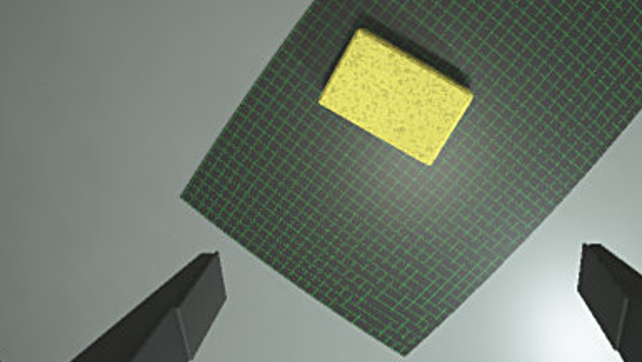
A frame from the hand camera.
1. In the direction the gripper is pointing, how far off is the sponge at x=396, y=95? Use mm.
238 mm
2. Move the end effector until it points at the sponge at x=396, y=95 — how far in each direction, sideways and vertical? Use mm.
Left by 1 mm and up by 5 mm
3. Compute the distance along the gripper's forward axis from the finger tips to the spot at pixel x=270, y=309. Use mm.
277 mm
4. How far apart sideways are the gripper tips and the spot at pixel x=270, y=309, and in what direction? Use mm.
Left by 111 mm
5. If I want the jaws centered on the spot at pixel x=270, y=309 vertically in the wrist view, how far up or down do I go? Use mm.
Down by 191 mm
